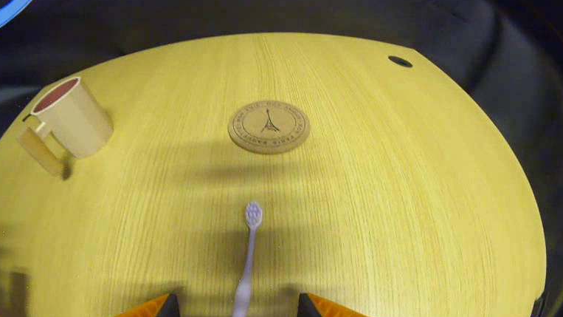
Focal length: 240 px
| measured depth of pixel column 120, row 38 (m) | 0.41 |
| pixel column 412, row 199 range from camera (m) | 0.21 |
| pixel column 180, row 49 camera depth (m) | 0.45 |
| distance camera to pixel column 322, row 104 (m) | 0.30 |
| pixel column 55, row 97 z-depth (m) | 0.19 |
